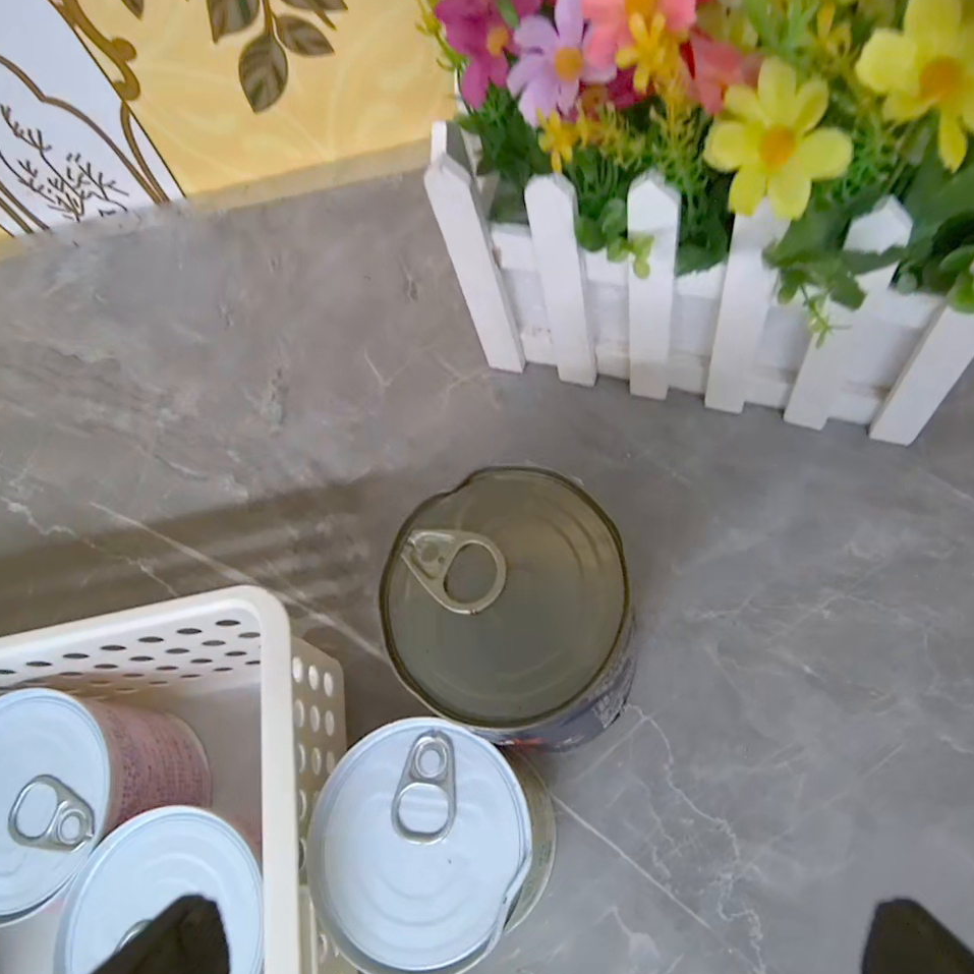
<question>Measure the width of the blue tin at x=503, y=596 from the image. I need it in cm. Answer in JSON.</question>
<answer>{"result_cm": 7.4}</answer>
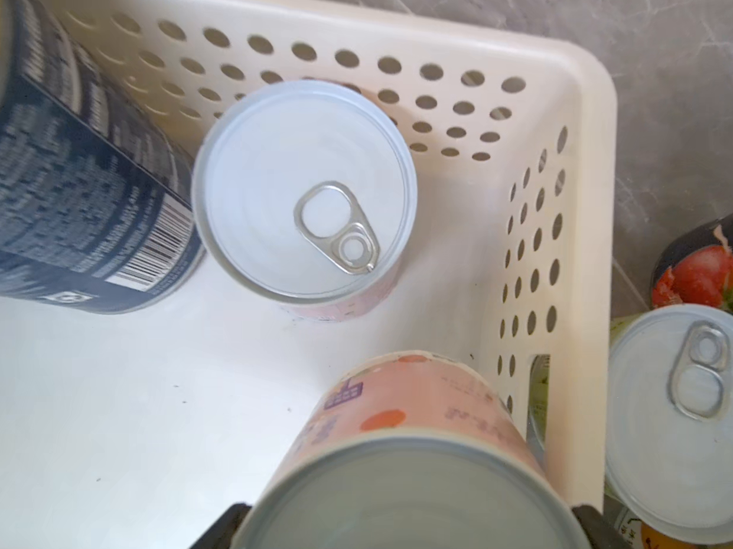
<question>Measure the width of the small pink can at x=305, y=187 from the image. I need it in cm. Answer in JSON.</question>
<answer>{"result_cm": 7.7}</answer>
